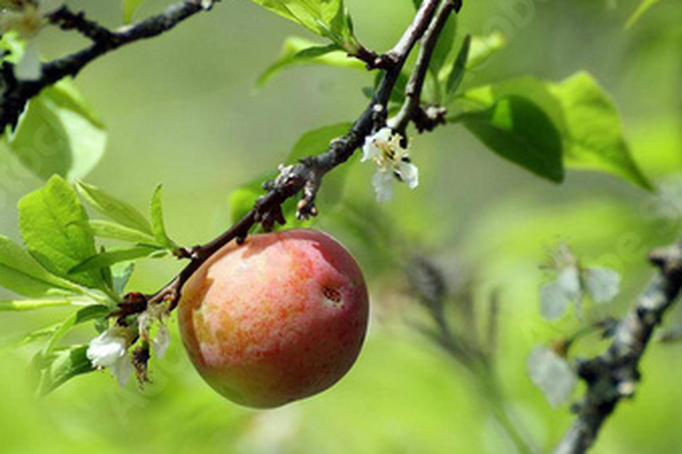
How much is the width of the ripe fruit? 4.2 cm
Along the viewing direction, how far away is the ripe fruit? 35.0 cm
